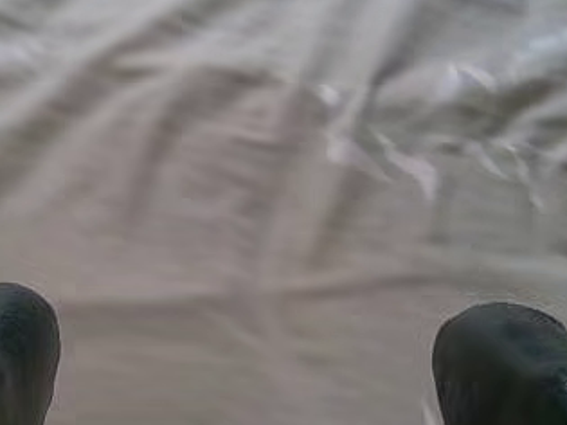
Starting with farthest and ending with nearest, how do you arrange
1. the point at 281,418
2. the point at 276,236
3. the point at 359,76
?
the point at 359,76
the point at 276,236
the point at 281,418

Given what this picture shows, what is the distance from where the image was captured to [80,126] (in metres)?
0.397

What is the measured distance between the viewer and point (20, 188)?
0.371 meters

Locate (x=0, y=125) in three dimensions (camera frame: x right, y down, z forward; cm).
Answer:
(-15.7, -4.9, 39.3)

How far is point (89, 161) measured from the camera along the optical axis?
0.384m

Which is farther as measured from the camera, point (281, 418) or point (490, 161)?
point (490, 161)

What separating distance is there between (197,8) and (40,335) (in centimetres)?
39.7

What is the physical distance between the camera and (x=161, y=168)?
0.386m

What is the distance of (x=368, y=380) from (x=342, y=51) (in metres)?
0.208

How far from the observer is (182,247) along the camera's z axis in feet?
1.179

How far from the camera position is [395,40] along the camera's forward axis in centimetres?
45.7

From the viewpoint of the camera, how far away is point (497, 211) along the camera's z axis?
0.392 m

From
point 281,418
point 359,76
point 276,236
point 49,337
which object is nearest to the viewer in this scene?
point 49,337

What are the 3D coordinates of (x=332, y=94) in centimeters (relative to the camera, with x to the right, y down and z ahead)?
(2.5, -6.6, 42.6)

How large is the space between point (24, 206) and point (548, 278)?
265 millimetres

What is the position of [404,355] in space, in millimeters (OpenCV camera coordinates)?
(54, 66, 338)

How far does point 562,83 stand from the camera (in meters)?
0.444

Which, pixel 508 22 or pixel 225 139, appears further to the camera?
pixel 508 22

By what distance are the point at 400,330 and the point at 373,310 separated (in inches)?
0.61

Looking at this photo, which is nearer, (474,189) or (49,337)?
(49,337)

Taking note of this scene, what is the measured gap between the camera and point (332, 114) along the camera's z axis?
1.367 feet

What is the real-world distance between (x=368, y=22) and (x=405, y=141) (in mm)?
96

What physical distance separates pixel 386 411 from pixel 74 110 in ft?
0.762
